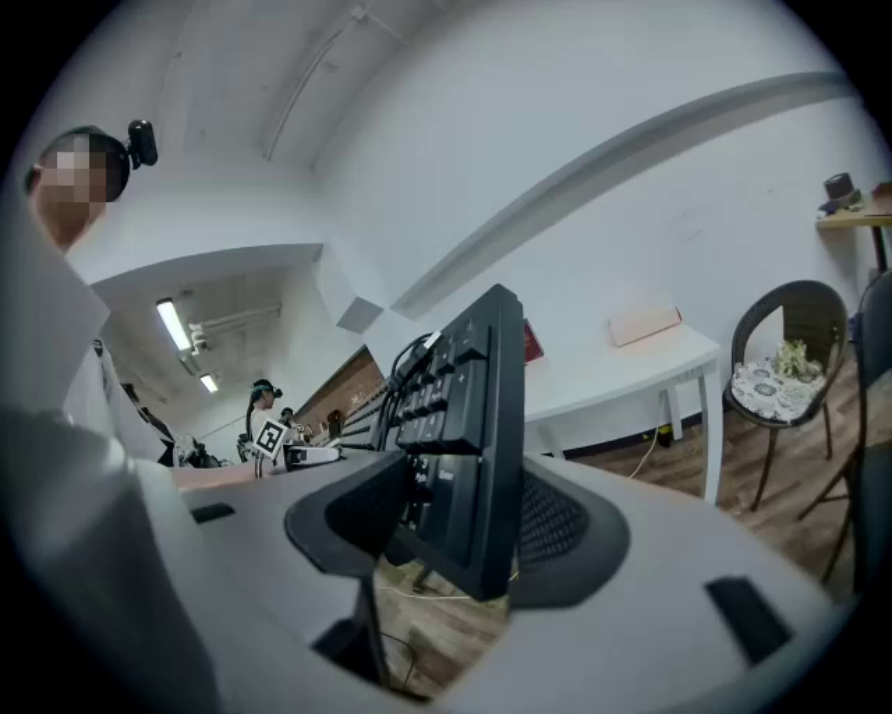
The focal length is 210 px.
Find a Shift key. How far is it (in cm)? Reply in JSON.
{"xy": [463, 430], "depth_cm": 9.6}
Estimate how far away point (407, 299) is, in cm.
130.6
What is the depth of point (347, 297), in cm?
113.9
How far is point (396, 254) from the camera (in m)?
1.070
